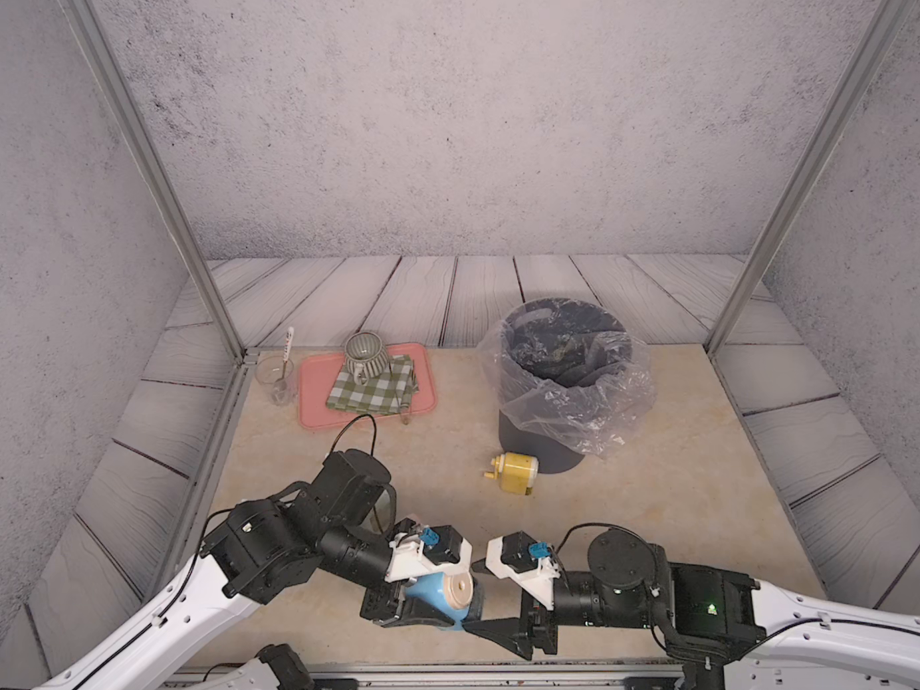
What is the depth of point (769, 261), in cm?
105.2
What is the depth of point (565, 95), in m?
0.843
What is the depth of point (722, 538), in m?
0.922
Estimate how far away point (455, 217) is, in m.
1.017
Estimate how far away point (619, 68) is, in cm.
81.4
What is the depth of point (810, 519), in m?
0.948
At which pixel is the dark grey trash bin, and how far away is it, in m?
(563, 361), 0.974 m
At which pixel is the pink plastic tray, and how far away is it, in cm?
(318, 371), 118.8 cm
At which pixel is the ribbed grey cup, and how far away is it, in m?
(367, 359), 1.112 m
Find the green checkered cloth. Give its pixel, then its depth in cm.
(393, 391), 113.2 cm
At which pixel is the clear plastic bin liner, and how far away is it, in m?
(567, 365), 0.991 m
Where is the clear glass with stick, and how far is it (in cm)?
(277, 371), 112.6 cm
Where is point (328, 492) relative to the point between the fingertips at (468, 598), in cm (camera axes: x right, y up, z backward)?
-14.1, 14.9, 10.7
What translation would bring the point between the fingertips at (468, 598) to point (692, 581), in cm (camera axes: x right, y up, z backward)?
22.3, 5.6, 9.0
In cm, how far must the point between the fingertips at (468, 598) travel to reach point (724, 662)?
26.7
